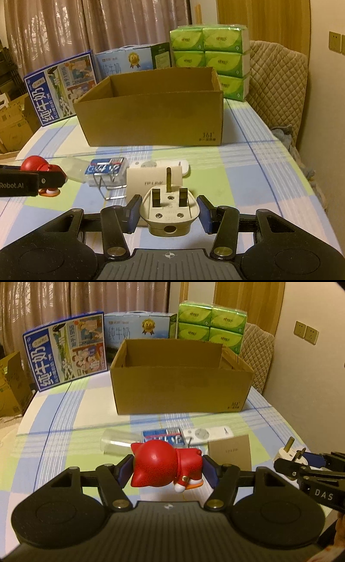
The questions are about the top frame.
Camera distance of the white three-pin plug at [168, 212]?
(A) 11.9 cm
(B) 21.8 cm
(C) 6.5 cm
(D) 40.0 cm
A
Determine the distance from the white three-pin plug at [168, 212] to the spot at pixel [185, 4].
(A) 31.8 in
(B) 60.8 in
B
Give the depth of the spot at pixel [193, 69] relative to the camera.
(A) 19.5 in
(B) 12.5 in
A
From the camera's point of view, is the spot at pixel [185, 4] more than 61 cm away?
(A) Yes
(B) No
A
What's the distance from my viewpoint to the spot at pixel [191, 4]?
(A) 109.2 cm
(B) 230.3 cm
A
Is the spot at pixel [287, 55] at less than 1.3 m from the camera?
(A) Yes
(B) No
A
